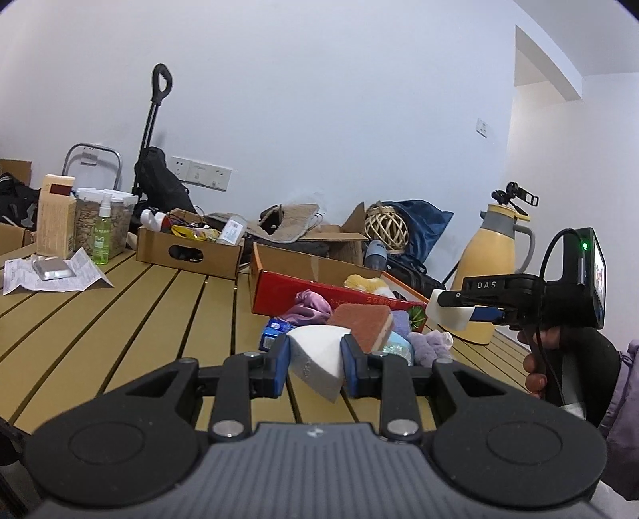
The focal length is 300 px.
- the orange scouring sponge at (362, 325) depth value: 32.7 cm
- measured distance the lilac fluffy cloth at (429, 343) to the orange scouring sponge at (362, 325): 14.9 cm
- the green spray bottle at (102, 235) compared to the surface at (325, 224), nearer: the green spray bottle at (102, 235)
